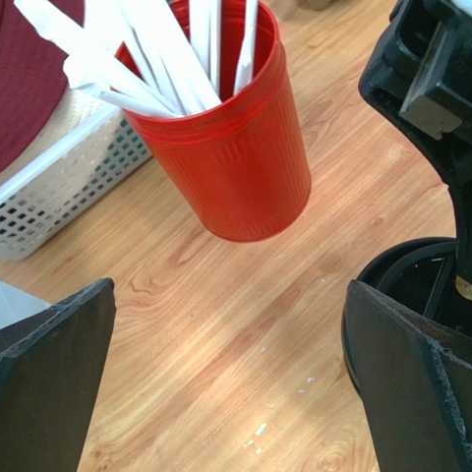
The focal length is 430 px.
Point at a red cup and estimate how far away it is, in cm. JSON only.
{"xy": [229, 152], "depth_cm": 25.2}
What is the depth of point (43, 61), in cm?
30.8
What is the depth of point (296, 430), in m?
0.285
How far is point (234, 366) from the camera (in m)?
0.315
